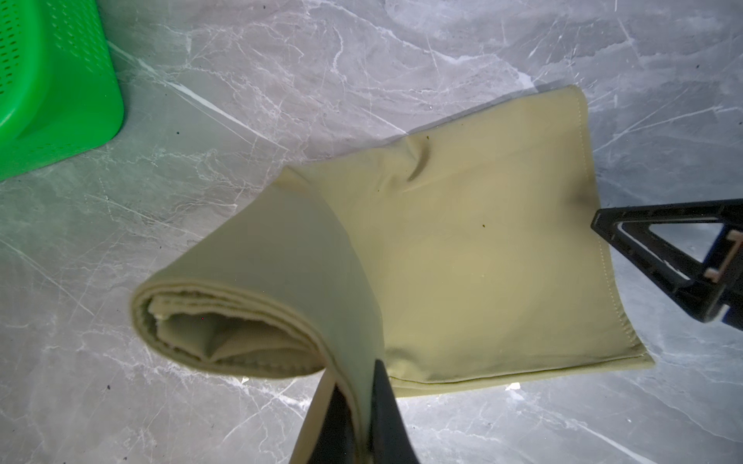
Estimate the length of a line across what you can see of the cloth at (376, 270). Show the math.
Real size: about 21.0 cm
Edge pixels: (344, 157), (411, 394)
Size in pixels = sqrt((411 - 344)^2 + (394 - 157)^2) = 246 px
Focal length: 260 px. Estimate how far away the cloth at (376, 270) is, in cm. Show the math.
Distance from the camera = focal length * real size / size in pixels = 260 * 21.0 / 246 = 22.2 cm
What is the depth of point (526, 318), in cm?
22.9
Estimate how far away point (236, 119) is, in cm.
24.8
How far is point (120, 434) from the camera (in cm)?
24.7
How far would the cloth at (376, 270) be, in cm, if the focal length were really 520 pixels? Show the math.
Distance from the camera = focal length * real size / size in pixels = 520 * 21.0 / 246 = 44.4 cm
